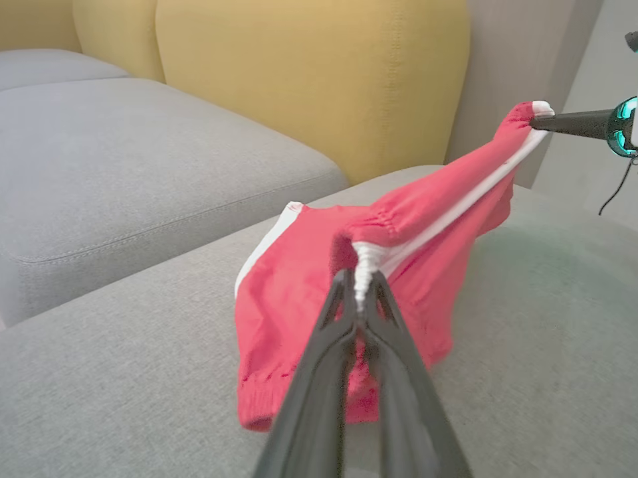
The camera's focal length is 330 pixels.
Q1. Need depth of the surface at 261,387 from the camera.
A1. approx. 17.3 centimeters

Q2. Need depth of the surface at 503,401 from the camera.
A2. approx. 19.6 centimeters

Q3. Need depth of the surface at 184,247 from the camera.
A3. approx. 47.2 centimeters

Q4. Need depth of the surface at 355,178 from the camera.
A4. approx. 73.6 centimeters

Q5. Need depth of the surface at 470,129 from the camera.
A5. approx. 79.8 centimeters

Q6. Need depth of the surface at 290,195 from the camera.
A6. approx. 57.1 centimeters

